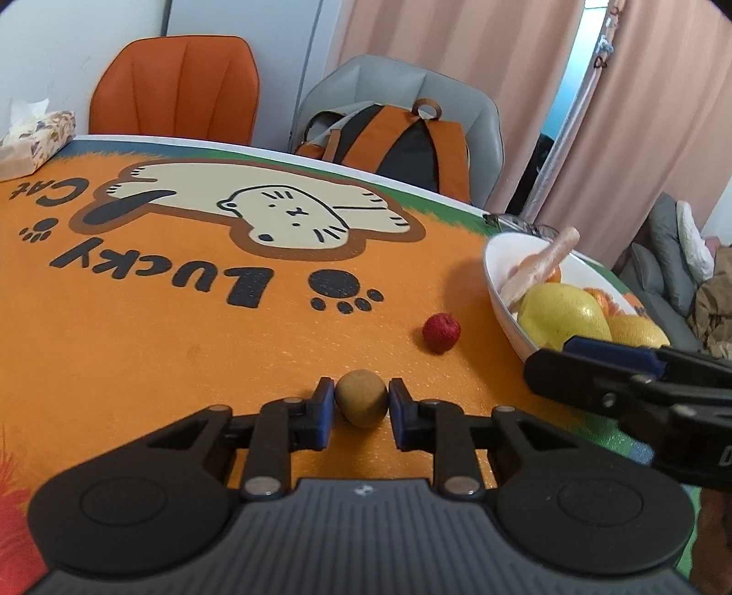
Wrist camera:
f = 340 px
Which side of the image is free of the white plate at pixel (507, 248), right or left?
A) right
B) left
-> B) left
If this photo were cut into a left photo and a right photo, which one, left or right, would the white plate at pixel (507, 248) mostly be missing from?
A) right
B) left
-> B) left
